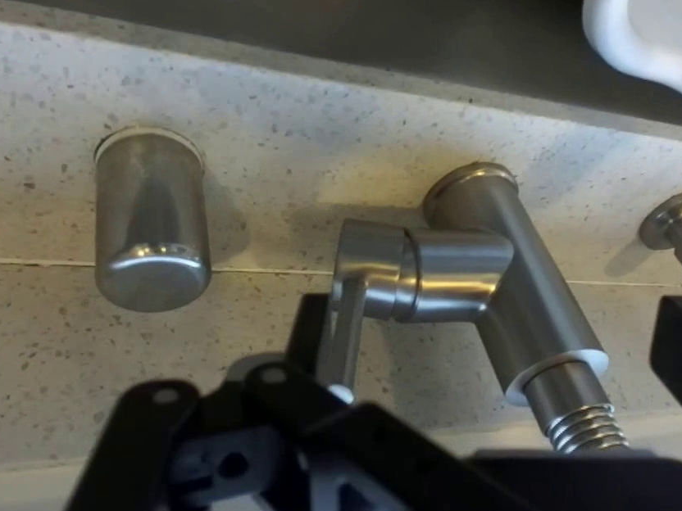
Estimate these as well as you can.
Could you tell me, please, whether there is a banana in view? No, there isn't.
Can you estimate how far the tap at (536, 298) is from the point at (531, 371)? 33 mm
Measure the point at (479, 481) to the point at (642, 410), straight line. 330 mm
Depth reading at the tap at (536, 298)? 261 mm
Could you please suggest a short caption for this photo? Robot gripper near a kitchen-style faucet
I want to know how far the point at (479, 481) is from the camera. 77 mm
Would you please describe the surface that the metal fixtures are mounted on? They are mounted on a pale, speckled, stone-like surface.
